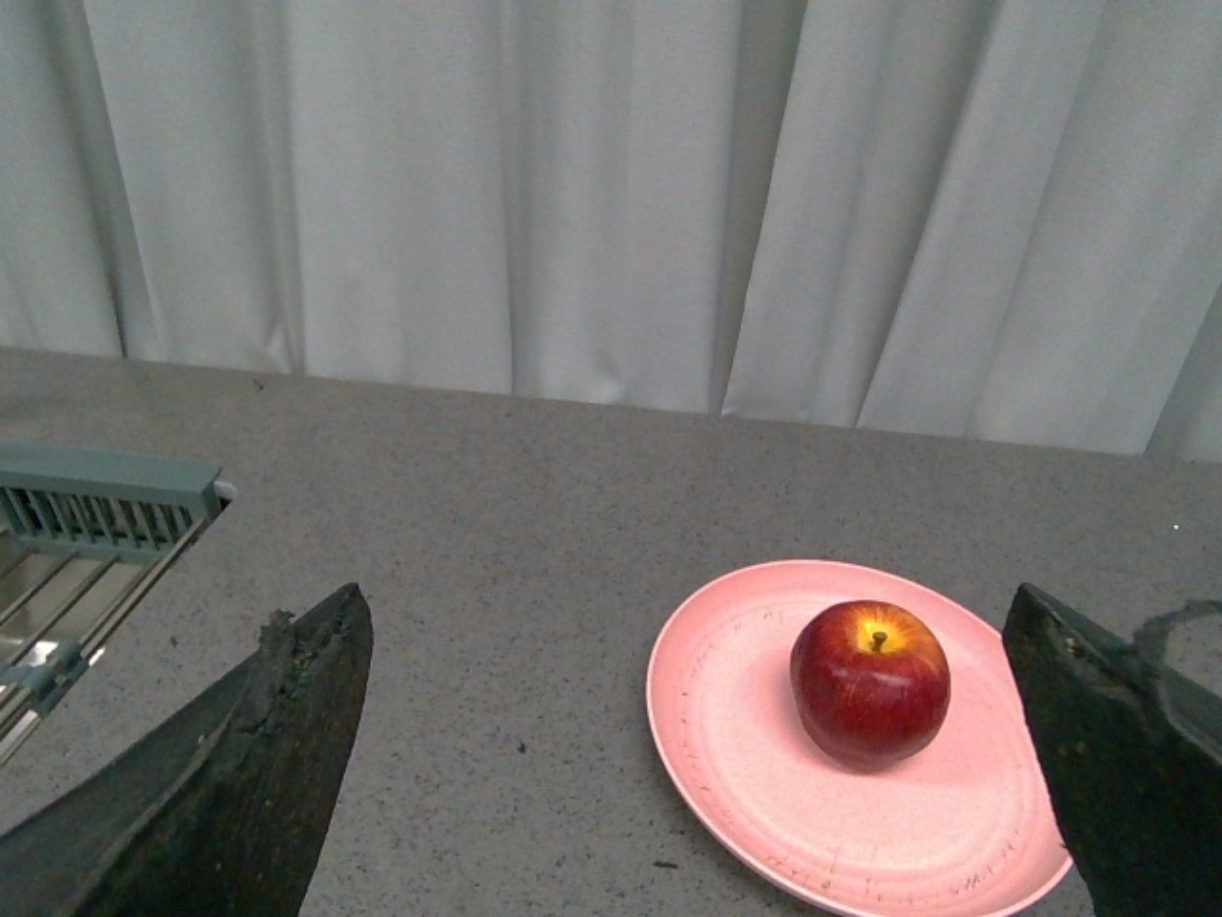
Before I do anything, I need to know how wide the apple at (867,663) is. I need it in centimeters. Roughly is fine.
8 cm

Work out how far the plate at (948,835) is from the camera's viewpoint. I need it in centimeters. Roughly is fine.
Estimated at 37 cm.

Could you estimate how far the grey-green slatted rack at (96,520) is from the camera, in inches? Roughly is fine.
It's 24 in away.

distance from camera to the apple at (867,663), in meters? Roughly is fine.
Roughly 0.37 m.

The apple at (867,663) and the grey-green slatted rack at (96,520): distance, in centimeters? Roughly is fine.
About 59 cm, straight-line.

